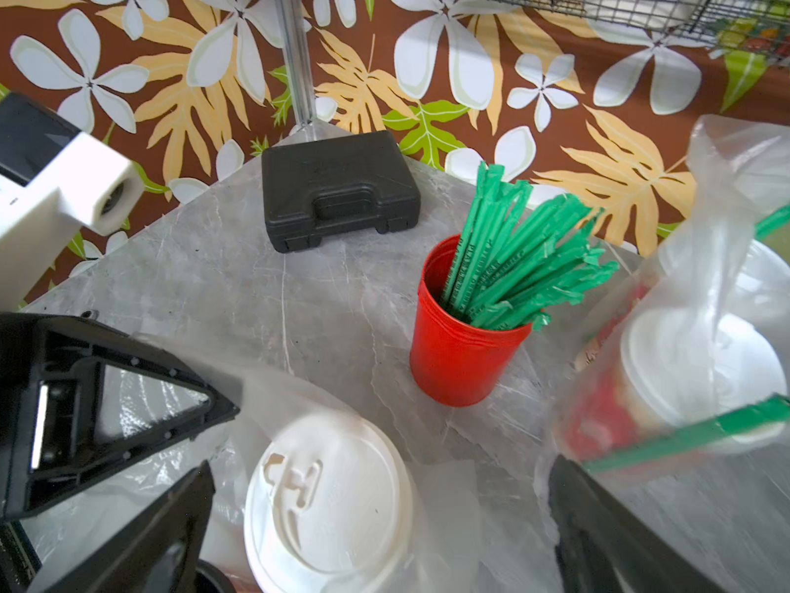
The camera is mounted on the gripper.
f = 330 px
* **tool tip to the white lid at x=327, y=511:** 8.3 cm
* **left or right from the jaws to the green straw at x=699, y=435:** Right
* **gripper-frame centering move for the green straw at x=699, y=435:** Right 18.6 cm / down 6.4 cm
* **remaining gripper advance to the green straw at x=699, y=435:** 7.6 cm
